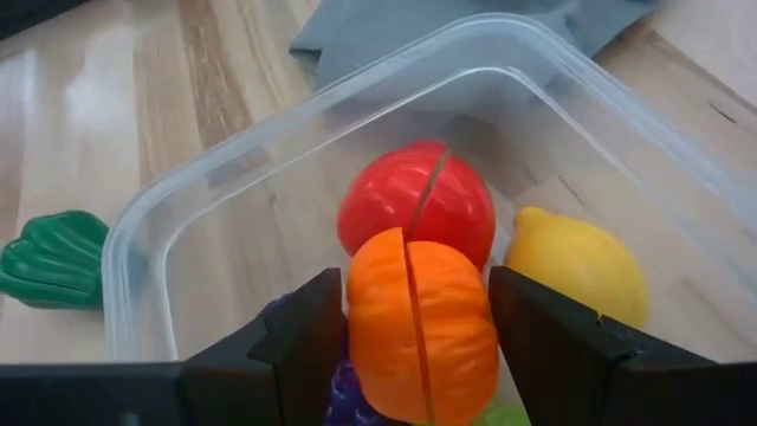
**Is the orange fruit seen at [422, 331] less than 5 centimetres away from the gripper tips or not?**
Yep

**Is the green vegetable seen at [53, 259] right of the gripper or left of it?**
Left

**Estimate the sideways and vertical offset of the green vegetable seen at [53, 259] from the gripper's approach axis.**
Left: 16.1 centimetres, down: 2.5 centimetres

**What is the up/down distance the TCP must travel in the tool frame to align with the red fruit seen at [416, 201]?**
Up: 1.5 centimetres

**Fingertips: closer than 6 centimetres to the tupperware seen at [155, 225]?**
Nope

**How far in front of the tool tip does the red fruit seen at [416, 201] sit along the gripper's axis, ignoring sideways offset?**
2.5 centimetres

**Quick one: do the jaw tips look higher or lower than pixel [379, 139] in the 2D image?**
Lower

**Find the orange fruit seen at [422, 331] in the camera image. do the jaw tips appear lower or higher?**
Higher

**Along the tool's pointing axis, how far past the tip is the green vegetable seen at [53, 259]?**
6.1 centimetres

